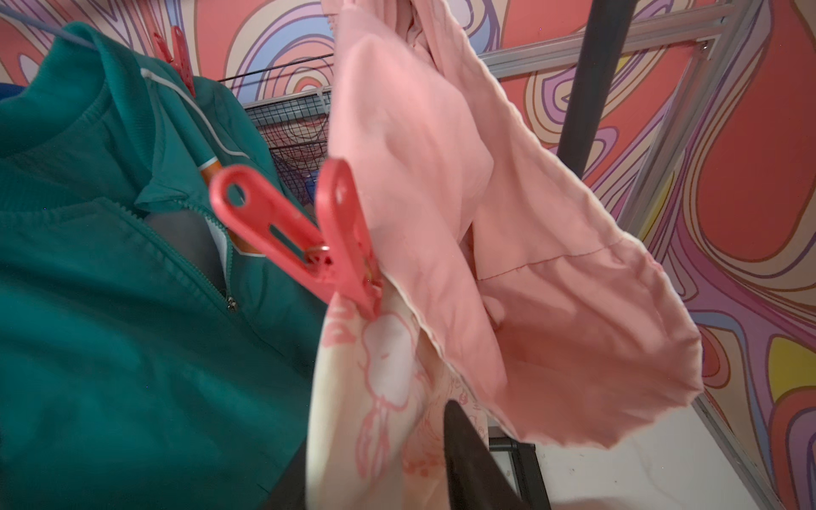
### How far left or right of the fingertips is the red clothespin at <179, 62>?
Left: 0.197 metres.

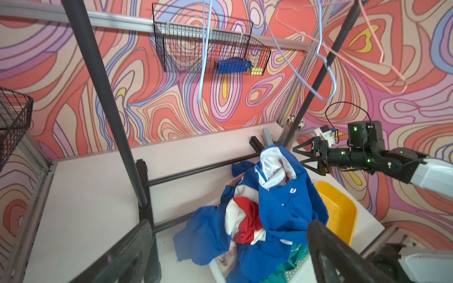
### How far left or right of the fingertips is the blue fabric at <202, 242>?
Left: 0.059 metres.

